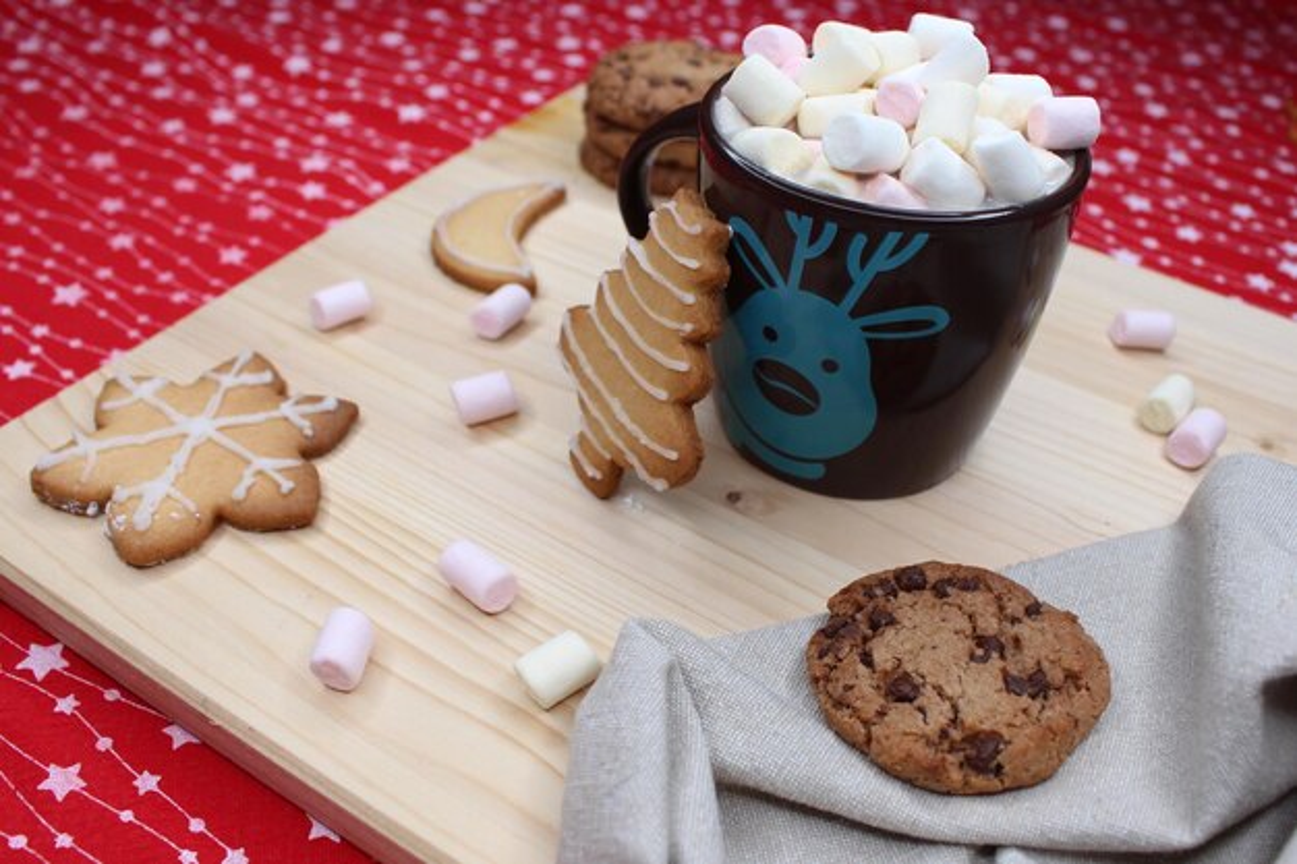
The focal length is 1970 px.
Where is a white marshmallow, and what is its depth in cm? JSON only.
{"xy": [558, 668], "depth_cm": 42.5}
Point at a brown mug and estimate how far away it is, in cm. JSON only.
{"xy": [862, 315], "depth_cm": 43.9}
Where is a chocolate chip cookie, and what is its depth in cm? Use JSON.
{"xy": [956, 678], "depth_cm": 40.4}
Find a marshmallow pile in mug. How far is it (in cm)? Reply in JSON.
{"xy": [900, 117], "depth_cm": 43.2}
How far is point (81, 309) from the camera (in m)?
0.578
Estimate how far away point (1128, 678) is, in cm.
42.1
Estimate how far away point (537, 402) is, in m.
0.515
